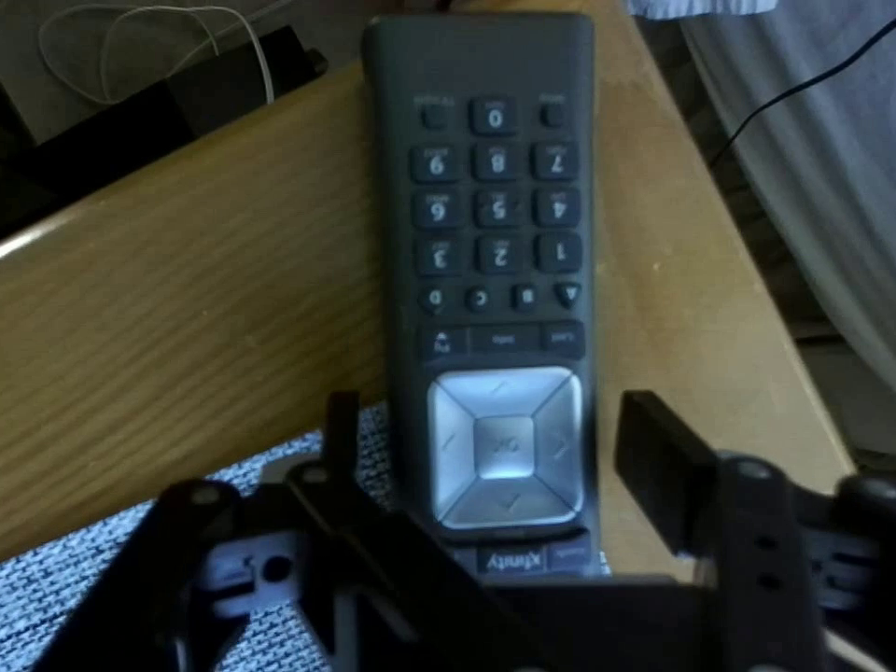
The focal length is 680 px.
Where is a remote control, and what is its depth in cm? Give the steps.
Position in the image: (499, 313)
Edges: (387, 301), (594, 295)
Size in the image = √((594 − 387)² + (301 − 295)²) = 207 px
Physical size ≈ 4.6 cm
Distance from the camera = focal length × physical size / size in the image = 680 × 4.6 / 207 = 15.1 cm
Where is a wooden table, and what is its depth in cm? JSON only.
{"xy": [140, 346], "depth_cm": 16.5}
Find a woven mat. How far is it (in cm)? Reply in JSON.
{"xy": [1, 611], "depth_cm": 16.2}
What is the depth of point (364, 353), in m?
0.171
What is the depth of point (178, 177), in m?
0.165
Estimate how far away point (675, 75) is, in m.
0.558
